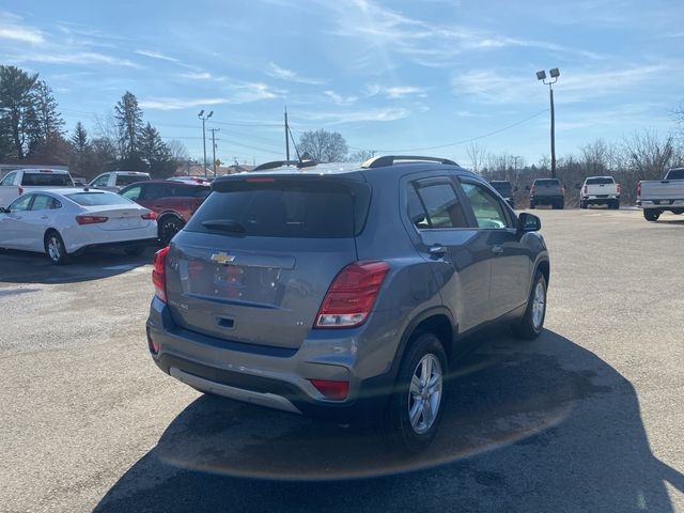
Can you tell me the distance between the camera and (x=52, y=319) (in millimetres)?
7090

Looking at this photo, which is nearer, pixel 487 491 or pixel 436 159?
pixel 487 491

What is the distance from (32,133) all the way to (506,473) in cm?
8398

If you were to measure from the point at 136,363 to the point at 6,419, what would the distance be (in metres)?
1.29

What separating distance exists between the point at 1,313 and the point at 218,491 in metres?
5.58

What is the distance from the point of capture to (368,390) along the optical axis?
3211mm

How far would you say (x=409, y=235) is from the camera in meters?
3.65

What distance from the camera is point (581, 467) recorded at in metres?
3.45

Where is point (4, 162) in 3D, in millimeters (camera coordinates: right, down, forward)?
(-38875, -10781, 66875)

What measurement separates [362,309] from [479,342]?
1.75 m

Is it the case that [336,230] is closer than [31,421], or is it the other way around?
[336,230]

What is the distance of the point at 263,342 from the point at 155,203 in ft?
39.2

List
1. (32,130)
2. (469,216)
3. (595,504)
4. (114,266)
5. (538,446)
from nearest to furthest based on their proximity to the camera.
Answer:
(595,504)
(538,446)
(469,216)
(114,266)
(32,130)

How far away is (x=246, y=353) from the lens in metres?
3.34

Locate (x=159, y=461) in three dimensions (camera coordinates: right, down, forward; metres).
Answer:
(-1.13, 1.27, 3.59)

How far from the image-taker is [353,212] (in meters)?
3.46

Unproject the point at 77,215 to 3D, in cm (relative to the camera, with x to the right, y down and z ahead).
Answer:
(-512, -80, 1122)

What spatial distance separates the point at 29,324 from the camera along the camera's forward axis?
6.85 m

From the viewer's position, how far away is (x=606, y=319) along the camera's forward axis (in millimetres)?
6816

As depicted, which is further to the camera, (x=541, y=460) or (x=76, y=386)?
(x=76, y=386)

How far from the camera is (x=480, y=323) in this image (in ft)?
14.9

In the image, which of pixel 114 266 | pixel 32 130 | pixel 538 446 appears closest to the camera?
pixel 538 446

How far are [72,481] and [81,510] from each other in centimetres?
33
